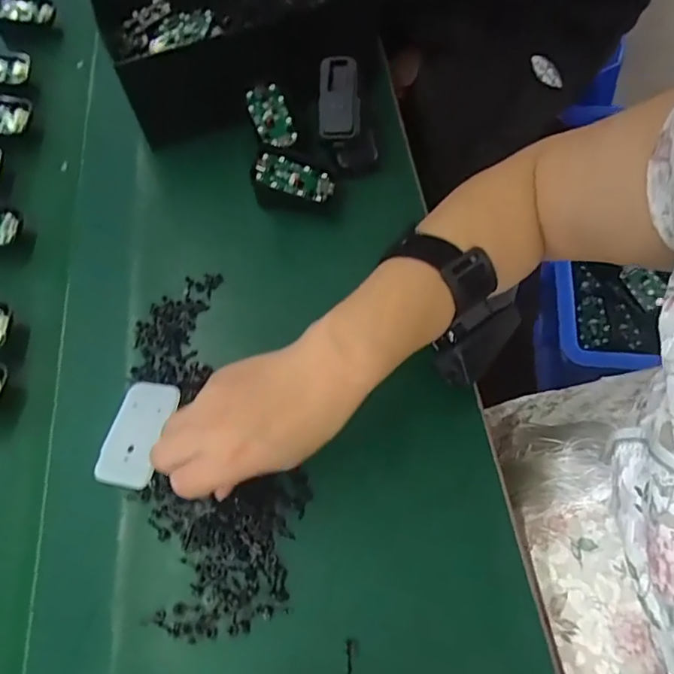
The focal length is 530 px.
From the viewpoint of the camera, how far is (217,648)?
12.04 inches

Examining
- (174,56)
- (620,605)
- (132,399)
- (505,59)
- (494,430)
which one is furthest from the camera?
(505,59)

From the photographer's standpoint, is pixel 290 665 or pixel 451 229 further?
pixel 451 229

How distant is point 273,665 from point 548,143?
0.358 metres

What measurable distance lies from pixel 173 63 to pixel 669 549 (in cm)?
45.3

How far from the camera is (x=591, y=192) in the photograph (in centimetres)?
30.6

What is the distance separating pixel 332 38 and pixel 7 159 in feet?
1.079

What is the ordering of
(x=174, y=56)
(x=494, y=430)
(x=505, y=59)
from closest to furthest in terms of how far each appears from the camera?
(x=174, y=56), (x=494, y=430), (x=505, y=59)

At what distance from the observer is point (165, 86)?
0.434 m

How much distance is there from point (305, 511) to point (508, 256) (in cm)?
22.2

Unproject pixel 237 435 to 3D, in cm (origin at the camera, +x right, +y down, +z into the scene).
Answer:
(-5.4, 5.4, 28.8)

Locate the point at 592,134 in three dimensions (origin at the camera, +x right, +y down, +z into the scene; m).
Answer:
(0.152, -0.121, 0.317)

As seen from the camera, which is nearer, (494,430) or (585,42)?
(494,430)

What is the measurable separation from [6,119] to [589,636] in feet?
1.985

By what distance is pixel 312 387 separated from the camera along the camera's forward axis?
0.969 ft

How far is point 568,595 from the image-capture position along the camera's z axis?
1.037 ft

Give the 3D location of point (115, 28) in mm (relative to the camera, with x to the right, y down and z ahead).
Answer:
(-208, -289, 499)

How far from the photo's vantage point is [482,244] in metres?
0.373

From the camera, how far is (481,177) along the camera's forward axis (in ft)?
1.185

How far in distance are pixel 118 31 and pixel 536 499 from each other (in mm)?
542

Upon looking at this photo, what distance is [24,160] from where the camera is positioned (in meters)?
0.482

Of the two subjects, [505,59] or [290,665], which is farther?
[505,59]

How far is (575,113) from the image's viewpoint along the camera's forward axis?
702 mm
